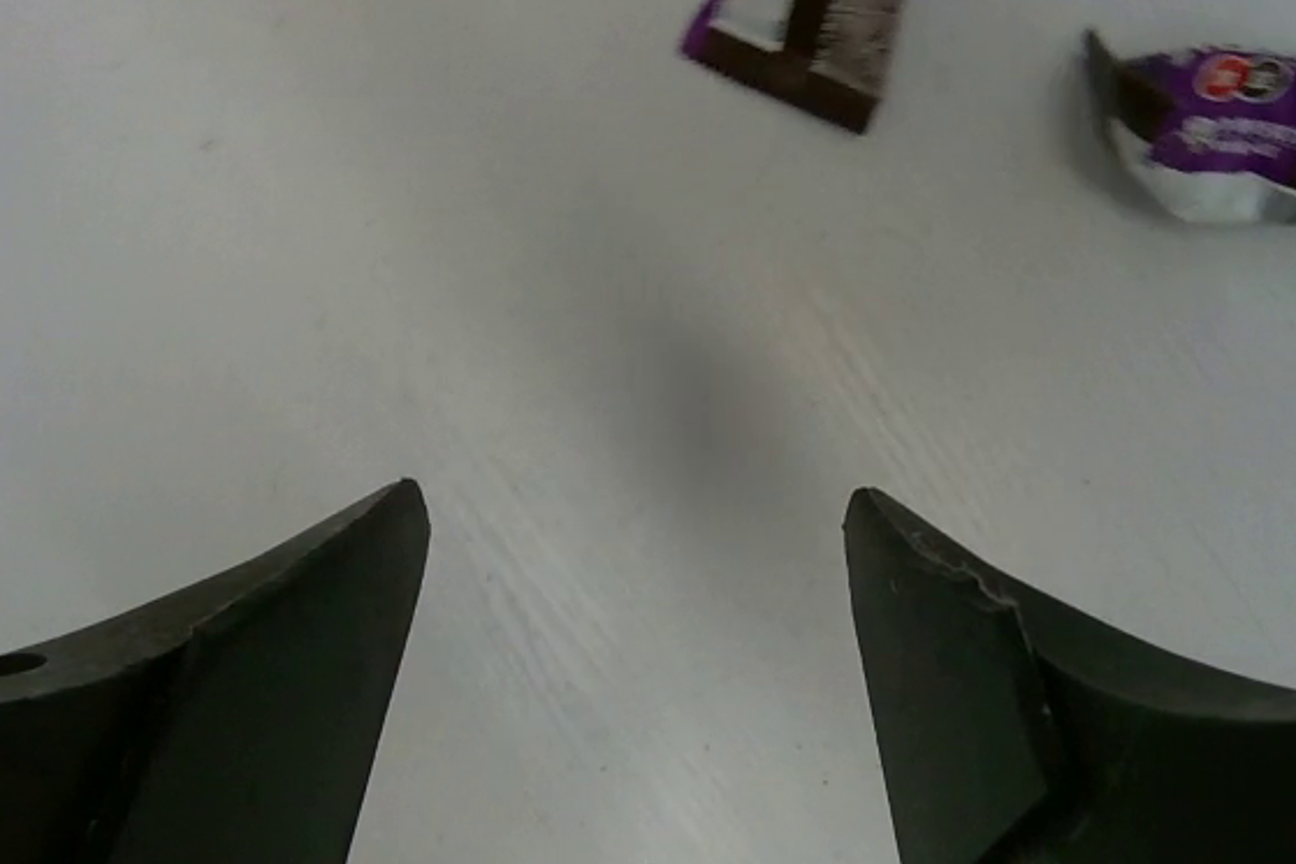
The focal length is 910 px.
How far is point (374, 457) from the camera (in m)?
0.29
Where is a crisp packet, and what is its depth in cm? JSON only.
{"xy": [1241, 137], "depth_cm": 22.9}
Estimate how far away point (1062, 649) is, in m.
0.08
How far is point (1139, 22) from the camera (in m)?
0.27
